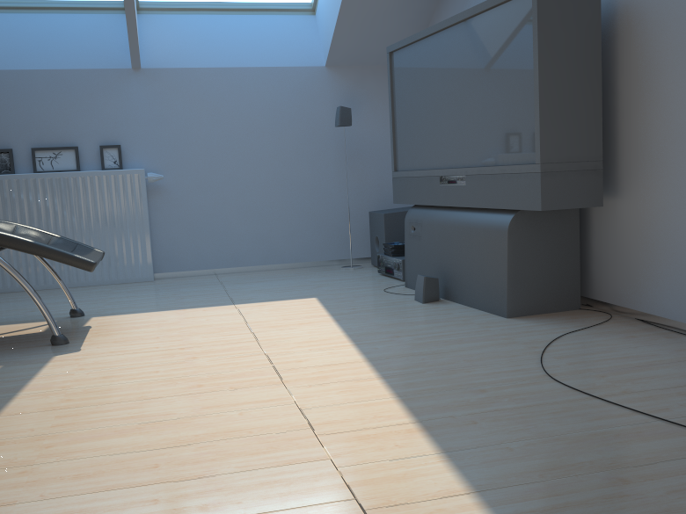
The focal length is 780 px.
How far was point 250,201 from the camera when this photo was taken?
19.2 feet

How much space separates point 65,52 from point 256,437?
431 centimetres

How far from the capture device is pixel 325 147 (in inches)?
234

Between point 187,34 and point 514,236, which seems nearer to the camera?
point 514,236

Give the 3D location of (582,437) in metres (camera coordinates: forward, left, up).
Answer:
(1.93, -0.60, -0.45)

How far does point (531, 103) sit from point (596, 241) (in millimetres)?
764

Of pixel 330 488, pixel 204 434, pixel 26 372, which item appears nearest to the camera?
pixel 330 488

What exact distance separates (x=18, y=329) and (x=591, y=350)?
2770 millimetres

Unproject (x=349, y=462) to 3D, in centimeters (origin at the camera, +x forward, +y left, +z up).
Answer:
(186, -2, -49)

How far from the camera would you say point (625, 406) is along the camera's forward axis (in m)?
2.15

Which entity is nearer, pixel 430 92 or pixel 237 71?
pixel 430 92

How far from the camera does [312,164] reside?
5.93 meters

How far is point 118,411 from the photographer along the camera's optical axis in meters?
2.40

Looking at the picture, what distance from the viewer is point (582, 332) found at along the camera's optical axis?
10.3ft

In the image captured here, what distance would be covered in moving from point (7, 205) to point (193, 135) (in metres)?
1.34

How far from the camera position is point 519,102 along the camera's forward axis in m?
3.39

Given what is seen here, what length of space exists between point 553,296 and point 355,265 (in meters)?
2.42

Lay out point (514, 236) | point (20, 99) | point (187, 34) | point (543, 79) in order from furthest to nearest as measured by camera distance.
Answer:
point (187, 34), point (20, 99), point (514, 236), point (543, 79)

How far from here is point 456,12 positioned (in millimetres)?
5097

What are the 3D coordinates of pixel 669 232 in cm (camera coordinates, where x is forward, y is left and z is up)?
(308, -131, 10)

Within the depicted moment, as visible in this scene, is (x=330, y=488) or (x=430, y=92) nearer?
(x=330, y=488)

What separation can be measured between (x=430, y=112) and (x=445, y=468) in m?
2.81

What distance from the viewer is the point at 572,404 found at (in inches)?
86.6
